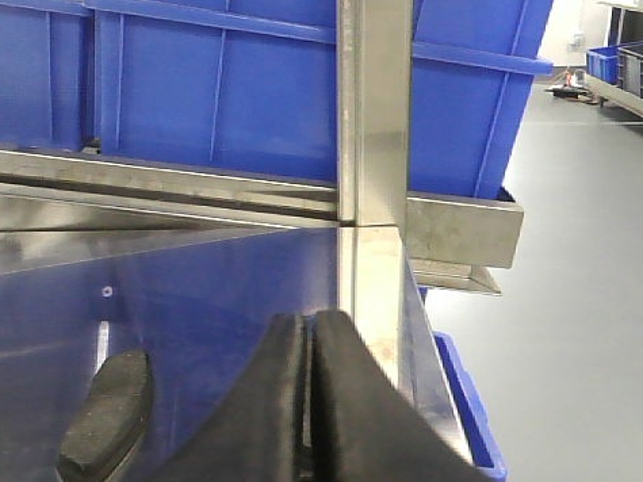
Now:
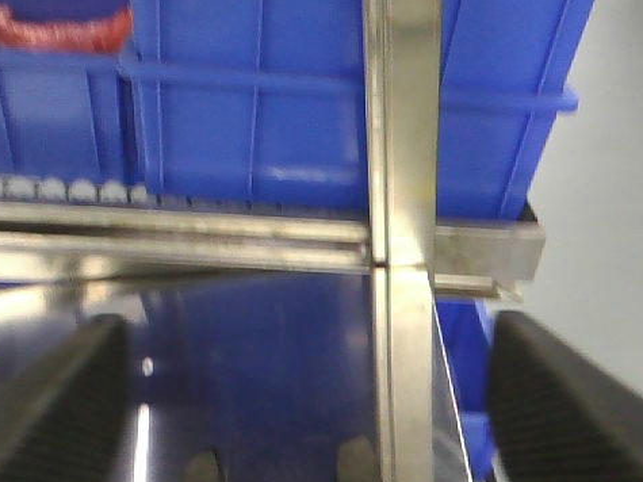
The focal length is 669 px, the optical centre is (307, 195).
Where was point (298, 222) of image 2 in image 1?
[261, 181]
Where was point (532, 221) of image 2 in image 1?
[510, 201]
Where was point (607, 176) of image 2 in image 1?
[580, 273]
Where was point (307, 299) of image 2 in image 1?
[267, 245]
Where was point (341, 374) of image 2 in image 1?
[300, 297]
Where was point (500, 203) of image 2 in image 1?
[474, 182]
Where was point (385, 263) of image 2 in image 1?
[352, 222]
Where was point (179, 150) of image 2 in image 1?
[139, 101]
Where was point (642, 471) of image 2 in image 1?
on the gripper
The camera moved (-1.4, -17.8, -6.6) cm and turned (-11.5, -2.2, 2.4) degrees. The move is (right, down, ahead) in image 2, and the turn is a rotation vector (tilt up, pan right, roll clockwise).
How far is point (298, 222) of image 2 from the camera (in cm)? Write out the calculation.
In image 1: (261, 181)
Lens distortion: small
Without the rotation = (261, 181) rotated by (11.5, 2.2, -2.4) degrees = (283, 46)
Parallax in y = 46 - 222 = -176 px
Pixels from centre = 46 - 195 = -149 px
Depth = (focal length × move down - pixels from centre × move ahead) / parallax = (669 × (-17.8) - (-149) × (-6.6)) / (-176) = (-11908.2 - 983.4) / (-176) = -12891.6 / (-176) = 73.2 cm
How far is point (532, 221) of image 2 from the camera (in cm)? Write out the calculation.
In image 1: (510, 201)
Lens distortion: small
Without the rotation = (510, 201) rotated by (11.5, 2.2, -2.4) degrees = (540, 55)
Parallax in y = 55 - 221 = -166 px
Pixels from centre = 55 - 195 = -140 px
Depth = (focal length × move down - pixels from centre × move ahead) / parallax = (669 × (-17.8) - (-140) × (-6.6)) / (-166) = (-11908.2 - 924) / (-166) = -12832.2 / (-166) = 77.3 cm
